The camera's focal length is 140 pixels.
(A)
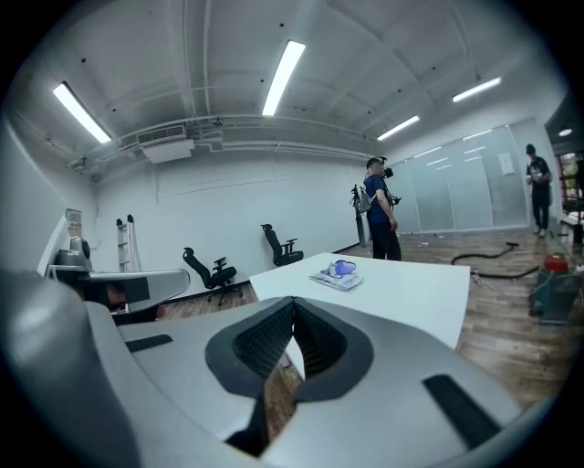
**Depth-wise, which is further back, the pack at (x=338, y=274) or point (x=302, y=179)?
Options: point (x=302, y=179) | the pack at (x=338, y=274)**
point (x=302, y=179)

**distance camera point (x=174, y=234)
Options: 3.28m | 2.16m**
2.16m

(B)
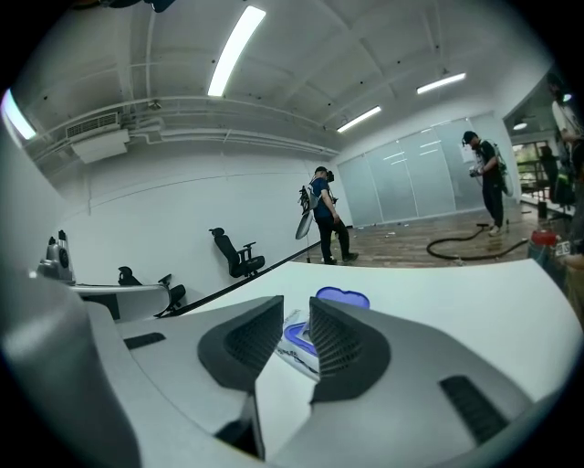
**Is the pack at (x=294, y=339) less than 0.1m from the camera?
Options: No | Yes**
No

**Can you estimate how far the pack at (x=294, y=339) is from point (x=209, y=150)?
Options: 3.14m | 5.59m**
3.14m

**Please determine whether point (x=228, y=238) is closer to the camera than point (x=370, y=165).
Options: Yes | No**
Yes

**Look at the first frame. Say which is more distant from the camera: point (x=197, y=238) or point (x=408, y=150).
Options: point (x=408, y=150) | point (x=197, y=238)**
point (x=408, y=150)

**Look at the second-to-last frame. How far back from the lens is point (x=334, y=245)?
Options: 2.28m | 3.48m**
3.48m

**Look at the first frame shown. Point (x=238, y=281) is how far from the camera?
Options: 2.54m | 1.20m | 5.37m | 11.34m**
2.54m

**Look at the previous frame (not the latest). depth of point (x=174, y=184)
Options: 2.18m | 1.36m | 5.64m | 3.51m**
2.18m

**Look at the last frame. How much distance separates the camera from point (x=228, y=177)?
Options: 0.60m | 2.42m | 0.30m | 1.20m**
2.42m

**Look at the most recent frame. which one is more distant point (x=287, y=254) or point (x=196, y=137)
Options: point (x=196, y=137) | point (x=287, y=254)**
point (x=287, y=254)

